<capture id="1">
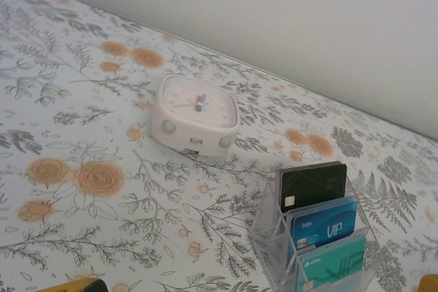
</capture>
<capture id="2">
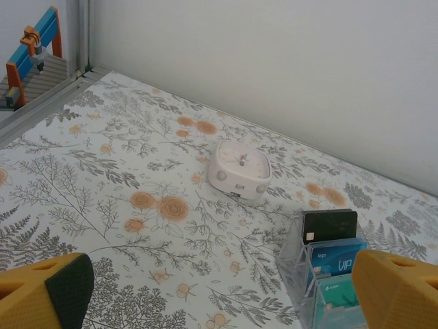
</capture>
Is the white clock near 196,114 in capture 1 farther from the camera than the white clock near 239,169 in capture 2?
No.
